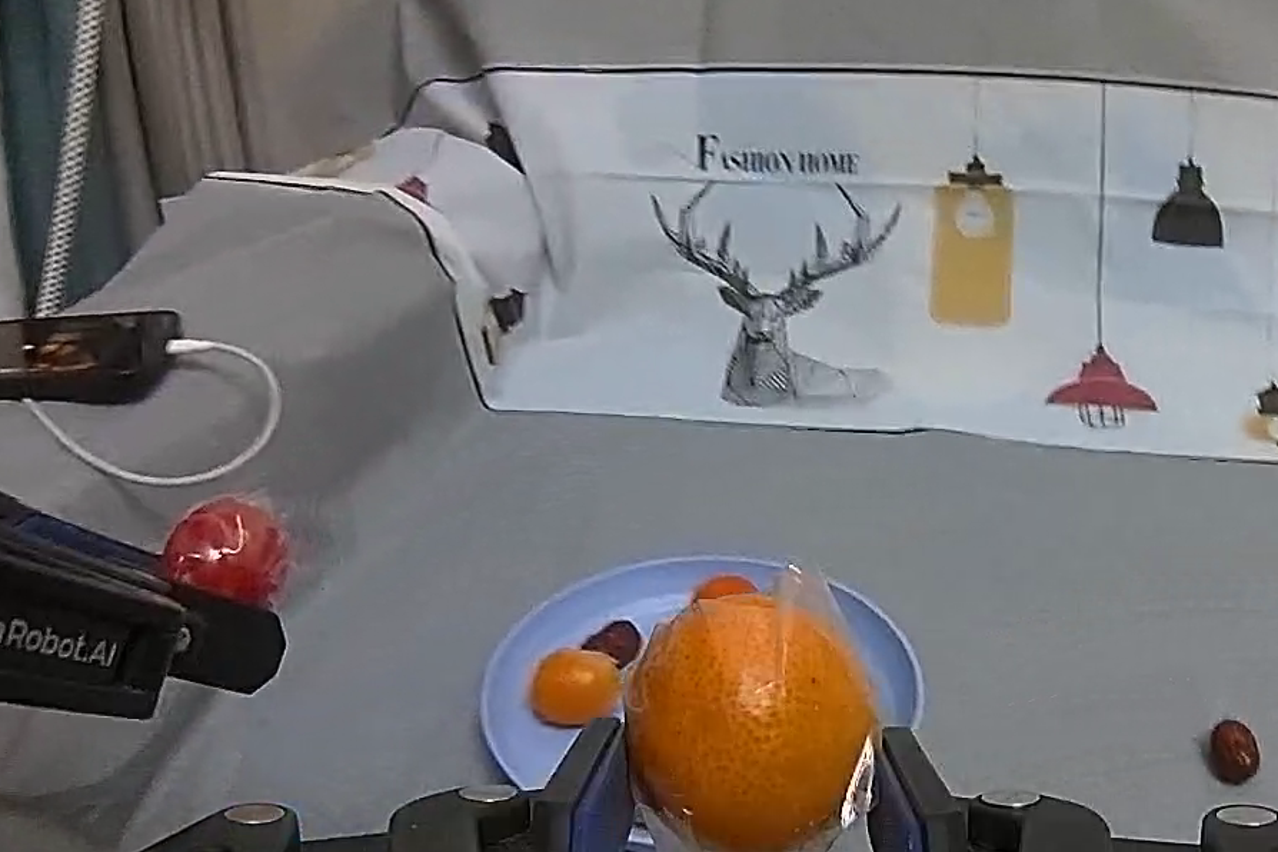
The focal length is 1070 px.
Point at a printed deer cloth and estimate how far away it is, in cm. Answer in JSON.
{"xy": [1091, 265], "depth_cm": 77.2}
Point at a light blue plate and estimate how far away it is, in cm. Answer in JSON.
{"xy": [543, 626], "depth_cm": 52.3}
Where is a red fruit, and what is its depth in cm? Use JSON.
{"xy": [226, 549], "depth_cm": 20.8}
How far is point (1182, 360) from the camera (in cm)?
74.8
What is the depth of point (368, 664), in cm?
52.5
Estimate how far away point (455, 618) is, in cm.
56.3
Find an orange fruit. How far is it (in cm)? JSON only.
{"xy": [749, 704], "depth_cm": 12.8}
